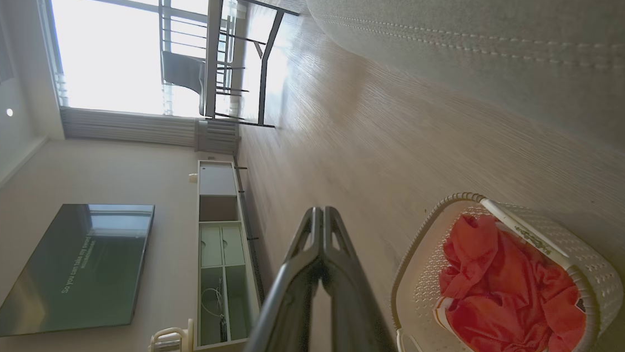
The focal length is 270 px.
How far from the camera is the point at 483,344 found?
399 mm

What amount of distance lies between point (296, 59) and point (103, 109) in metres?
3.455

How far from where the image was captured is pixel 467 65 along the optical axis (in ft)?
0.628

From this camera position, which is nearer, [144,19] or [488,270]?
[488,270]

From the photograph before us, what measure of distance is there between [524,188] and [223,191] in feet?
8.001

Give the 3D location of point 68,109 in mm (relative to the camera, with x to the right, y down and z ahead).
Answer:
(-3082, -839, 3449)

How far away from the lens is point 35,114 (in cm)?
339.1

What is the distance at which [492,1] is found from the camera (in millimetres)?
150

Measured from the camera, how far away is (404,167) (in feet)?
2.317

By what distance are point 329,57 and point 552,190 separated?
3.130 feet

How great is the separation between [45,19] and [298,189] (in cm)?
381.2

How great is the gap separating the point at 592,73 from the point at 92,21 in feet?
14.718

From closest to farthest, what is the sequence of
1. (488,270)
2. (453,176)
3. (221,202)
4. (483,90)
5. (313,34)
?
1. (483,90)
2. (488,270)
3. (453,176)
4. (313,34)
5. (221,202)

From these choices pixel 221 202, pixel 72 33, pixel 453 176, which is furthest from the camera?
pixel 72 33

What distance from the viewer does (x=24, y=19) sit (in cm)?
289.0

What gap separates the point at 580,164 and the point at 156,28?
13.875 feet

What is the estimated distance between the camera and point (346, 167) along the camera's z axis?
3.289 ft

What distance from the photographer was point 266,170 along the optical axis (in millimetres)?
2235

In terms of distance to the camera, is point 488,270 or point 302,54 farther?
point 302,54

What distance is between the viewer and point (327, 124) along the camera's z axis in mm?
1157

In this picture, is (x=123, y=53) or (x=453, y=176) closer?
(x=453, y=176)

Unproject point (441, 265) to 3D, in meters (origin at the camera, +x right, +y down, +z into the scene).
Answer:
(0.218, 0.151, 0.458)

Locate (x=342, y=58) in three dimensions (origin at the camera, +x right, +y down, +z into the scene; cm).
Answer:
(11.6, -45.2, 103.7)
